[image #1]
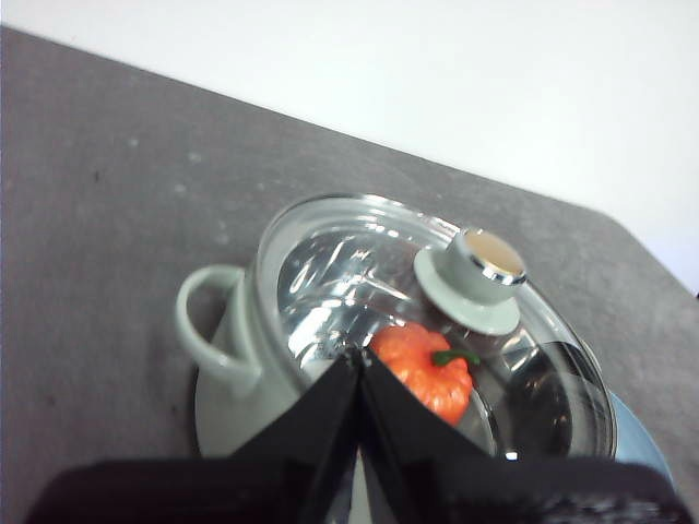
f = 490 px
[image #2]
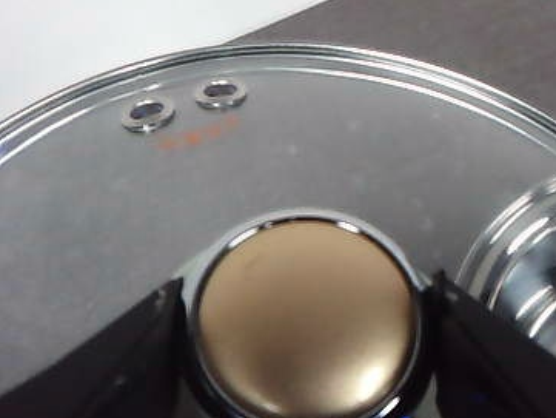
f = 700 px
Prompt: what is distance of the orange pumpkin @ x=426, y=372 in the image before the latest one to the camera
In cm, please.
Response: About 31.9 centimetres

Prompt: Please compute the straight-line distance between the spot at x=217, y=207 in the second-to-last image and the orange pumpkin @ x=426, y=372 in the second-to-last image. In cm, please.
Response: About 30.9 centimetres

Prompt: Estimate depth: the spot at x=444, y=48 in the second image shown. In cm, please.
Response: About 69.9 centimetres

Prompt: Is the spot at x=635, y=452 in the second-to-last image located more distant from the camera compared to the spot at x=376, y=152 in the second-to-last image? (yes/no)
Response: No

